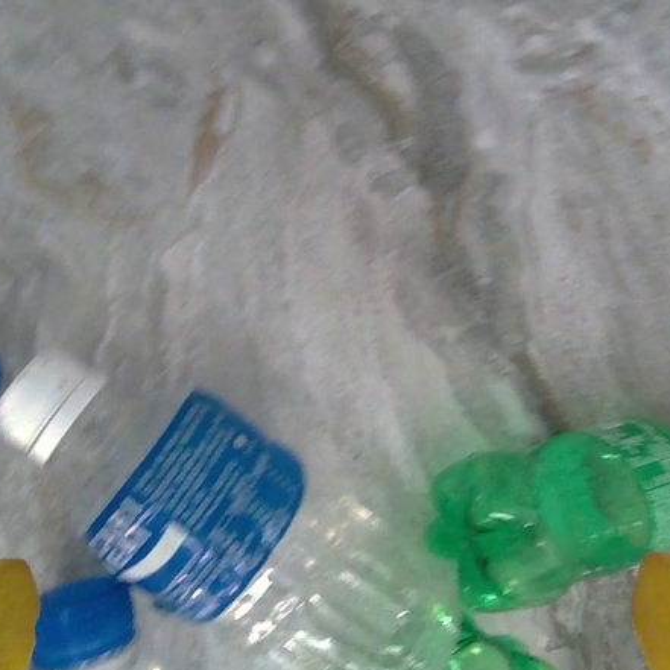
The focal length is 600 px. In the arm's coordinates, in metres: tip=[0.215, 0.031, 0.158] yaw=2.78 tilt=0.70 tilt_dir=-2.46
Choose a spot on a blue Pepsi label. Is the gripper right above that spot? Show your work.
Blue Pepsi label: pixel (210, 502)
Where the gripper would land: (217, 527)
Error right in the image ≈ -0.002 m
Error up in the image ≈ 0.007 m
Image right, in the arm's axes = (cos(yaw), sin(yaw)) = (cos(2.78), sin(2.78)) = (-0.935, 0.354)
Image up, in the arm's axes = (-sin(yaw), cos(yaw)) = (-0.354, -0.935)
Move = error right × image right + error up × image up = -0.002 × (-0.935, 0.354) + 0.007 × (-0.354, -0.935) = (-0.001, -0.007) m
New position = tip + move = (0.215, 0.031) + (-0.001, -0.007) = (0.214, 0.024) m
Distance to move = √((-0.001)² + (-0.007)²) = 0.007 m
Lined up (within 0.02 m)? 0.007 < 0.02, so yes
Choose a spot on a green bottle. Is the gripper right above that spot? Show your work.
Green bottle: pixel (570, 509)
Where the gripper would land: (217, 527)
Error right in the image ≈ 0.137 m
Error up in the image ≈ -0.001 m
Image right, in the arm's axes = (cos(yaw), sin(yaw)) = (cos(2.78), sin(2.78)) = (-0.935, 0.354)
Image up, in the arm's axes = (-sin(yaw), cos(yaw)) = (-0.354, -0.935)
Move = error right × image right + error up × image up = 0.137 × (-0.935, 0.354) + (-0.001) × (-0.354, -0.935) = (-0.128, 0.049) m
New position = tip + move = (0.215, 0.031) + (-0.128, 0.049) = (0.087, 0.080) m
Distance to move = √((-0.128)² + 0.049²) = 0.137 m
Lined up (within 0.02 m)? 0.137 ≥ 0.02, so no
